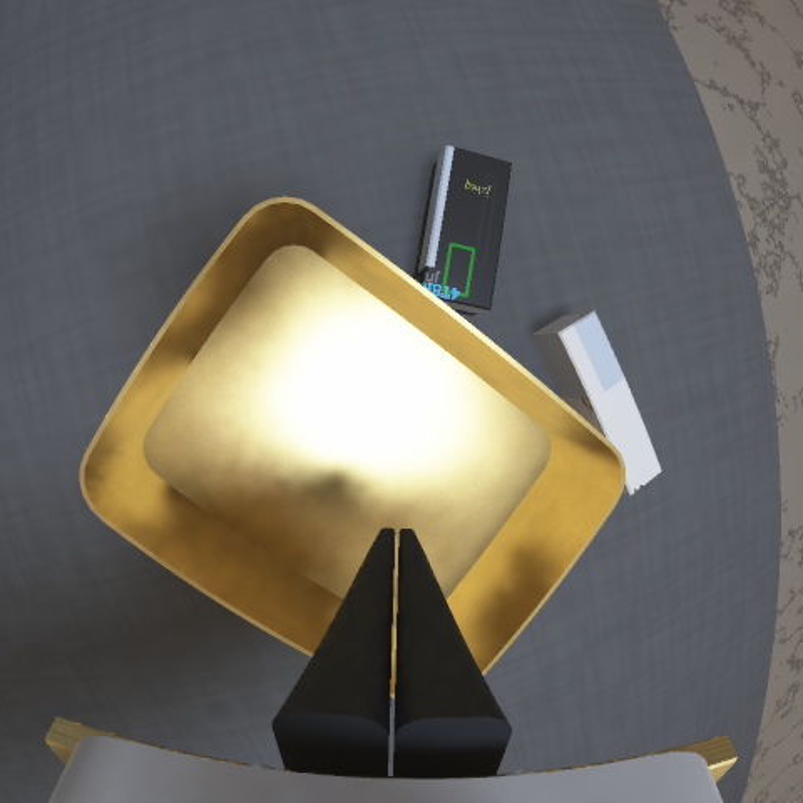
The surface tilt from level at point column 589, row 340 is 0°.
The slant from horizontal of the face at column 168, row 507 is 90°.
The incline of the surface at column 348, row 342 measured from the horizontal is 0°.
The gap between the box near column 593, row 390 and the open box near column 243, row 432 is 11 mm.
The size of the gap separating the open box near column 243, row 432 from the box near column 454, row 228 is 5 mm.
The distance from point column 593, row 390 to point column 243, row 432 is 132 mm.
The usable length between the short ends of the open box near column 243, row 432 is 140 mm.
